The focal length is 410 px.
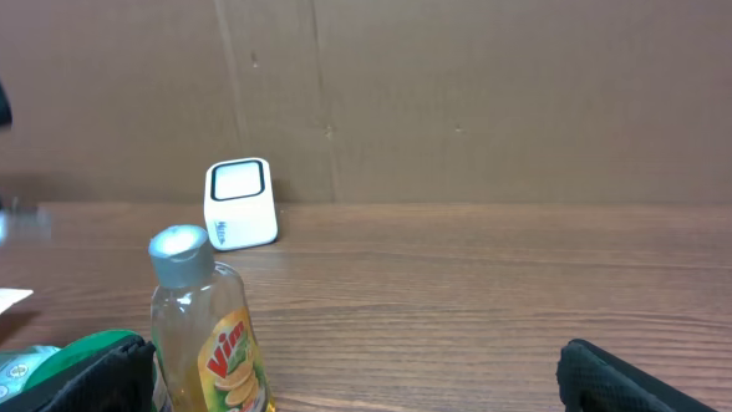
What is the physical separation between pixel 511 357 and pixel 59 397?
33.1 cm

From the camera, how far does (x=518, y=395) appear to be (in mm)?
299

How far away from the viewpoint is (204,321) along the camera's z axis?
8.85 inches

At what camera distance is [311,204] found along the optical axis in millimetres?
660

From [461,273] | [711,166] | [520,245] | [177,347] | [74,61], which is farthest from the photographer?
[74,61]

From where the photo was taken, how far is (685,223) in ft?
1.678

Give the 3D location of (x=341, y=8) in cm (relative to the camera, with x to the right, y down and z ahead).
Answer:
(-3.3, -26.6, 54.3)

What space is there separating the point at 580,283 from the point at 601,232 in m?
0.129

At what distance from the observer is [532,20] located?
1.663 feet

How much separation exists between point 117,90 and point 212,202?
30.8cm

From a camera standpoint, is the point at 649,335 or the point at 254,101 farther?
the point at 254,101

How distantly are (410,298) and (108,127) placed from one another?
0.611m

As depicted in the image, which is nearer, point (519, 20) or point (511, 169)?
point (519, 20)

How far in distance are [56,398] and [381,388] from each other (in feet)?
0.923

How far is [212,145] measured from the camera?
0.667 m

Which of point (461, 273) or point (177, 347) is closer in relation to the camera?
point (177, 347)

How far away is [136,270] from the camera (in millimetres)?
509

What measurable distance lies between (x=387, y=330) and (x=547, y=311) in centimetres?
15.3

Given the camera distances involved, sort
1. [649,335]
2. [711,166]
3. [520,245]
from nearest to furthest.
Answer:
1. [649,335]
2. [520,245]
3. [711,166]

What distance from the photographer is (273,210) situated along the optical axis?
53.6 cm

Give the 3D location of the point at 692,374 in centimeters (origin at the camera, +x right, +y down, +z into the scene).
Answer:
(25.0, 12.9, 30.4)

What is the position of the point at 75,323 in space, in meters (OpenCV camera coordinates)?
(-0.305, 0.123, 0.419)

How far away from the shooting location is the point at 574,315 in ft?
1.224
